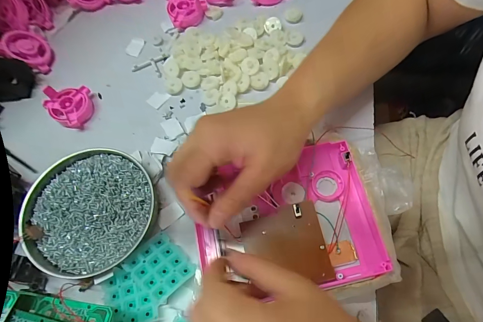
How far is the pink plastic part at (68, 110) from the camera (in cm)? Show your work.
Edges: (42, 105), (94, 105)
Real span ≈ 6.4 cm
Span in the image = 94 − 42 = 52 px
Focal length ≈ 280 px
Depth = focal length × real span ÷ span in the image = 280 × 6.4 ÷ 52 = 34.5 cm
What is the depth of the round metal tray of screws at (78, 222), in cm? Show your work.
Edges: (19, 212), (154, 212)
Real span ≈ 14.6 cm
Span in the image = 154 − 19 = 135 px
Depth = focal length × real span ÷ span in the image = 280 × 14.6 ÷ 135 = 30.3 cm
